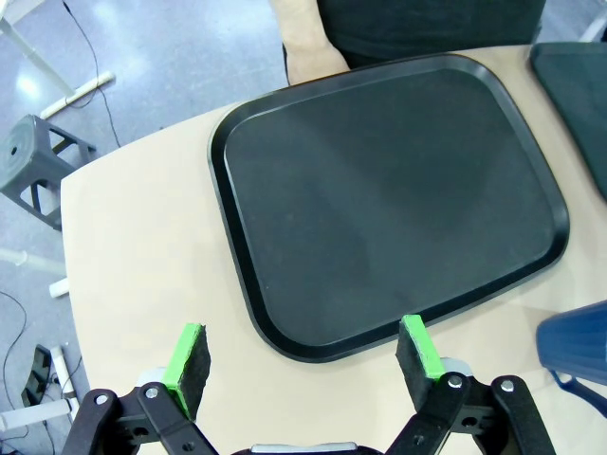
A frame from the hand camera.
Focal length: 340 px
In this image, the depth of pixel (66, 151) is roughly 133.4 cm.
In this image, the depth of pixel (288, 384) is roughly 28.3 cm.
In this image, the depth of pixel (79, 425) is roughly 7.1 cm.
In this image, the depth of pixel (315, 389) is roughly 28.1 cm.
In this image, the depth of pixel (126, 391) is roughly 28.3 cm.
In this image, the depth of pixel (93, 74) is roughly 146.2 cm.
